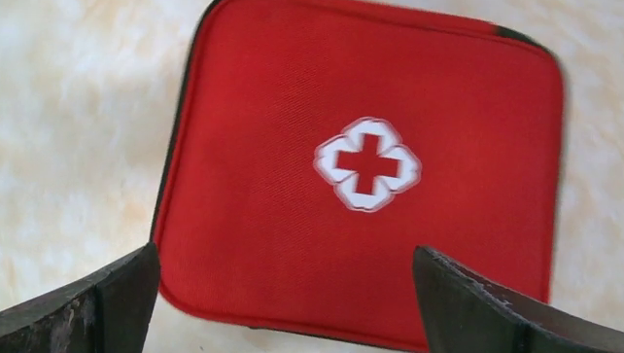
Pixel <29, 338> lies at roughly 7.1 cm from the camera.
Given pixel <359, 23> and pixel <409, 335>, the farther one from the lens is pixel <359, 23>.
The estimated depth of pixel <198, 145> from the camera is 27.5 cm.
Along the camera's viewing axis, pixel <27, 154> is 36.1 cm out.
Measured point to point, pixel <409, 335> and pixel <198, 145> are 18.1 cm apart.
